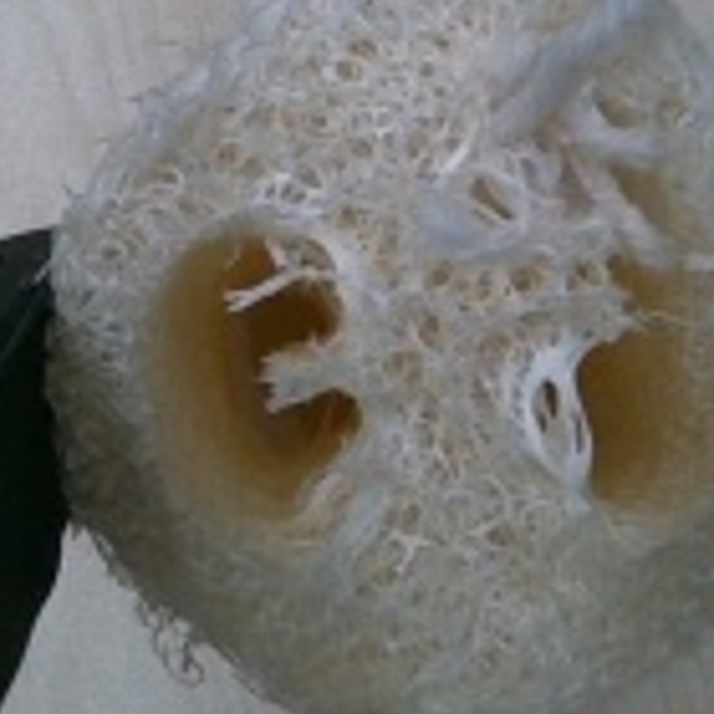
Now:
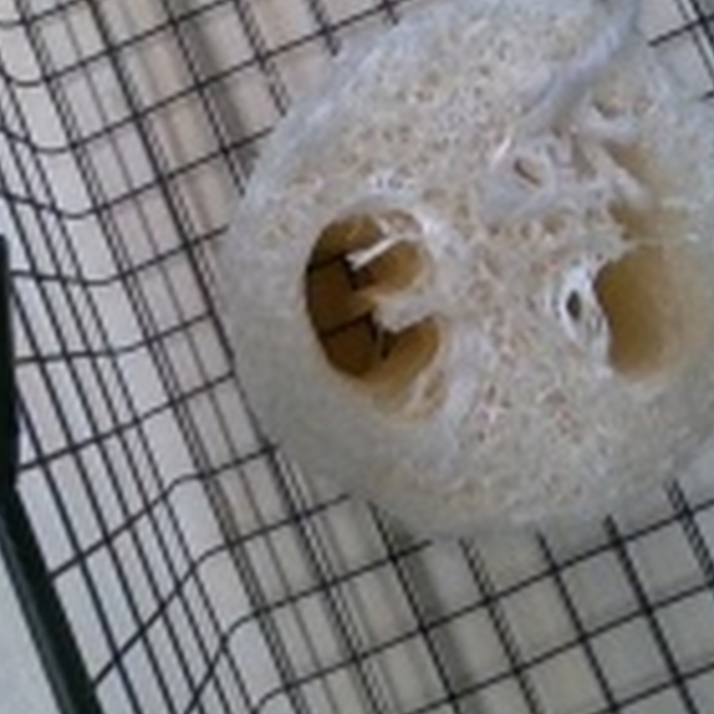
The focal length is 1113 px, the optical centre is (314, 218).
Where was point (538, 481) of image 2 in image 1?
moved
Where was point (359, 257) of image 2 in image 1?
moved
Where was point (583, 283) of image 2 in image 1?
moved
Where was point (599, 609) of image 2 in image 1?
out of view
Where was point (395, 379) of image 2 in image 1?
moved
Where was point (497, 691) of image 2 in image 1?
out of view
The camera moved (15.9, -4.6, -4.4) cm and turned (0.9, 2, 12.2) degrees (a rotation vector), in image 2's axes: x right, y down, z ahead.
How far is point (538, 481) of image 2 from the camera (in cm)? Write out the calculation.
Match in image 1: it moved, so can't triangulate
Depth by eye: about 12.4 cm
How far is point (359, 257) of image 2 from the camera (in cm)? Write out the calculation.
Match in image 1: it moved, so can't triangulate
Depth by eye: about 12.3 cm
